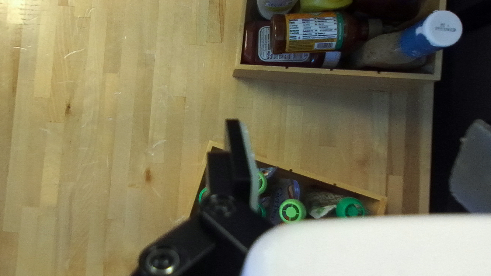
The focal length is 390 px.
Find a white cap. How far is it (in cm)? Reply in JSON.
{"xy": [441, 28], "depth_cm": 42.7}
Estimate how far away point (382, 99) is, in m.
0.64
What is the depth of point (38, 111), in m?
0.64
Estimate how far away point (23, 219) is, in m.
0.63
